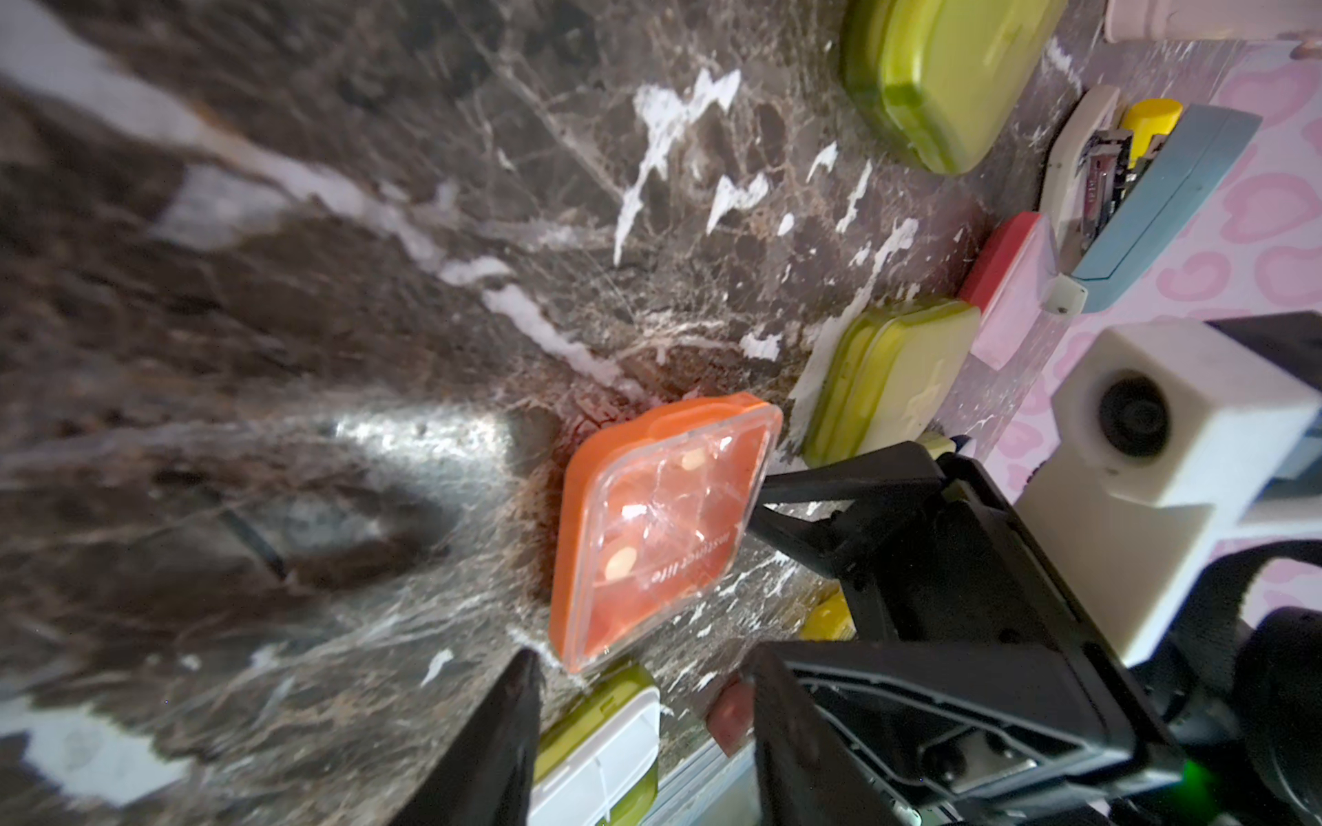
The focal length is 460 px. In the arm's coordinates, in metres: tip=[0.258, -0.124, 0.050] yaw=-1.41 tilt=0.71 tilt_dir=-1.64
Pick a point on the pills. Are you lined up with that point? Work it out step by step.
Pills: pixel (620, 564)
Going straight down, the gripper lands at: (582, 592)
Error right in the image ~ 0.013 m
Error up in the image ~ -0.003 m
Image right, in the arm's axes = (cos(yaw), sin(yaw)) = (cos(-1.41), sin(-1.41)) = (0.160, -0.987)
Image up, in the arm's axes = (-sin(yaw), cos(yaw)) = (0.987, 0.160)
Move = error right * image right + error up * image up = 0.013 * (0.160, -0.987) + (-0.003) * (0.987, 0.160) = (-0.001, -0.013) m
New position = tip + move = (0.258, -0.124) + (-0.001, -0.013) = (0.257, -0.137) m
Distance to move = sqrt((-0.001)**2 + (-0.013)**2) = 0.013 m
Lined up (within 0.02 m)? 0.013 < 0.02, so yes
